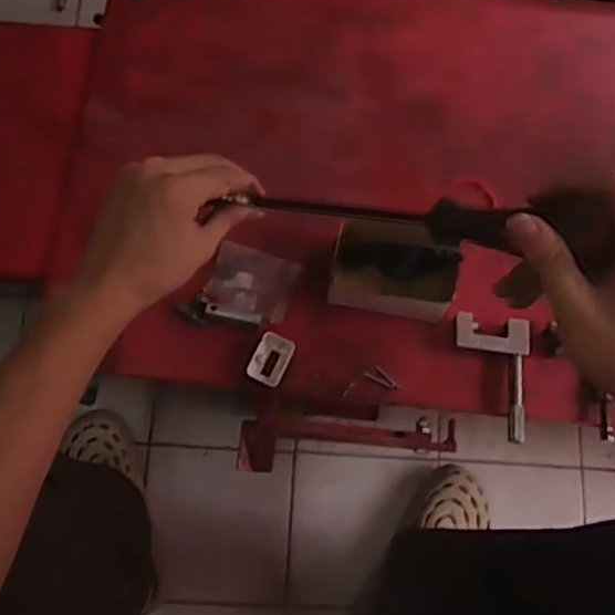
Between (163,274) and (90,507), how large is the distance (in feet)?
0.787

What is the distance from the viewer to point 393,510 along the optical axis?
909mm

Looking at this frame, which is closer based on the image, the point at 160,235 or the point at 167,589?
the point at 160,235

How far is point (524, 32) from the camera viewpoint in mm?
954

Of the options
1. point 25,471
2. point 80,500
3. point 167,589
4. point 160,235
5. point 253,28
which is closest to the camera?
point 25,471

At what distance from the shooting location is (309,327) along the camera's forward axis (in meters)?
0.810

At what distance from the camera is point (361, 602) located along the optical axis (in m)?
0.870

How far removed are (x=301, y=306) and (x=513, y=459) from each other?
1.250ft

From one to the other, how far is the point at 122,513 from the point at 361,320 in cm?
34.6

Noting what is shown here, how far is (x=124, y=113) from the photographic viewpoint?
0.862 meters

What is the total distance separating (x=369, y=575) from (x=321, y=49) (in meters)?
0.692

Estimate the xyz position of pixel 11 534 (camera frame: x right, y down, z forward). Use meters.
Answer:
(-0.166, 0.127, 0.384)

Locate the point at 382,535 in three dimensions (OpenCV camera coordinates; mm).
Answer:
(97, 296, 897)

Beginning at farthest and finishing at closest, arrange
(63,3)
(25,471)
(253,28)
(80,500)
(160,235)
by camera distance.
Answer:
(63,3) → (253,28) → (80,500) → (160,235) → (25,471)

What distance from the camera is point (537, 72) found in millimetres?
927

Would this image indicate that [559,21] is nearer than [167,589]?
No

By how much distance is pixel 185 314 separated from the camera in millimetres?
791

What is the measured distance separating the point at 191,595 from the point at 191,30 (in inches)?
28.48

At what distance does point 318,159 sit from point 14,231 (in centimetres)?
38.4

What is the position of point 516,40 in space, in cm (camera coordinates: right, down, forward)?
(28.2, -36.2, 94.8)

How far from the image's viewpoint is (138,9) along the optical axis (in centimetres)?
92.1

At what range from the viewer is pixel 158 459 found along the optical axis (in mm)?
902

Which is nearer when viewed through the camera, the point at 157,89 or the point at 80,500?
the point at 80,500
